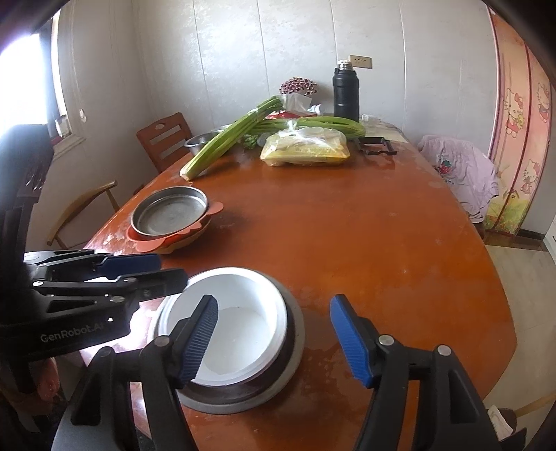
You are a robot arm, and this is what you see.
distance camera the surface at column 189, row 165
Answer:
492 millimetres.
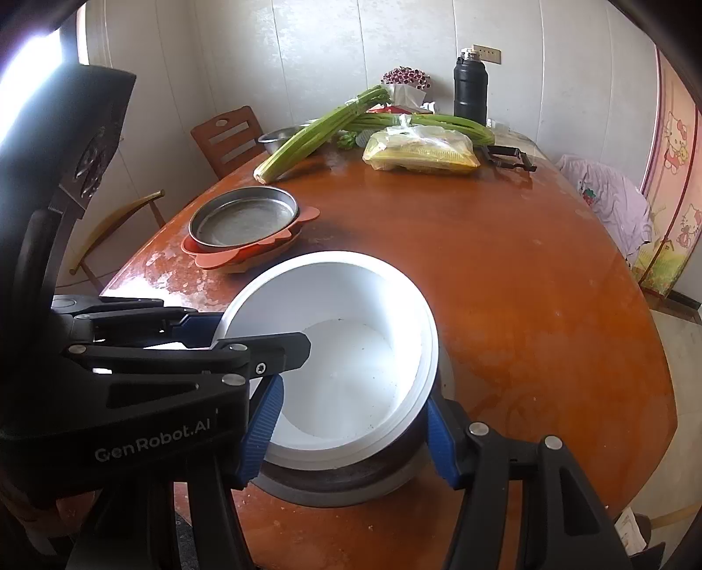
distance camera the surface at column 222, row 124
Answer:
999 millimetres.
